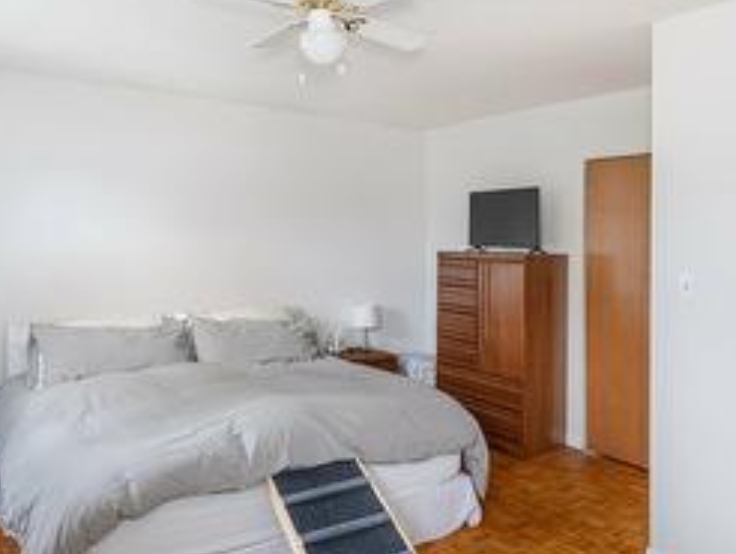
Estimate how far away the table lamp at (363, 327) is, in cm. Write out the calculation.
Edge pixels: (365, 302), (365, 347)
Physical span ≈ 37.0 cm
Apparent span = 347 − 302 = 45 px
Focal length ≈ 640 px
Depth = focal length × physical span ÷ apparent span = 640 × 37.0 ÷ 45 = 526.2 cm
